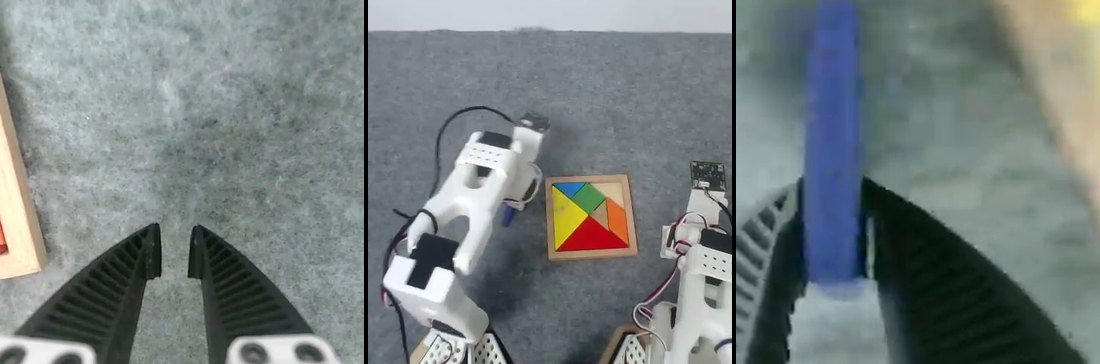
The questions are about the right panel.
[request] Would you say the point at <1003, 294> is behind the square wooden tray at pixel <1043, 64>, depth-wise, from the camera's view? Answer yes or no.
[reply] no
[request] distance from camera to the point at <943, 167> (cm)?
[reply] About 14.0 centimeters.
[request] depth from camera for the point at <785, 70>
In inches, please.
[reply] It's about 4.9 inches away.
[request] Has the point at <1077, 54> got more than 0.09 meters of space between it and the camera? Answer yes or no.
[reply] yes
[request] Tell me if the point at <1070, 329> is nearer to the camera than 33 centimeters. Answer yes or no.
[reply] yes
